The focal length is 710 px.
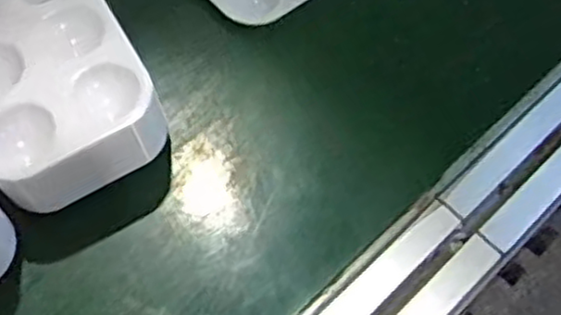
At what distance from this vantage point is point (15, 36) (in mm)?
344

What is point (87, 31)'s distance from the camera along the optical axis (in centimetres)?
34.5

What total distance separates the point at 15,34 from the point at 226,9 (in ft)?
0.396

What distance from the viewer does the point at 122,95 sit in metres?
0.332

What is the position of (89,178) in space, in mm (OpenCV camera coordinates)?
(-98, 10, 359)

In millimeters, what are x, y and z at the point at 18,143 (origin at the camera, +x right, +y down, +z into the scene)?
(-121, -7, 323)

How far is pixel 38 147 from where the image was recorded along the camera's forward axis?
32.5 cm

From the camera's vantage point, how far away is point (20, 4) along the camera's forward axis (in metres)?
0.351

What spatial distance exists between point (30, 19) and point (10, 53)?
0.80 inches

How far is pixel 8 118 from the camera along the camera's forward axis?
1.059 ft

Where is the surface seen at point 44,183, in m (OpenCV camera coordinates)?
(-0.117, 0.013, 0.348)

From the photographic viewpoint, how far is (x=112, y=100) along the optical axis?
0.332 m

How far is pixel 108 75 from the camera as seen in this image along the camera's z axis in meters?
0.335

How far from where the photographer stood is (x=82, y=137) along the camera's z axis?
0.329 m
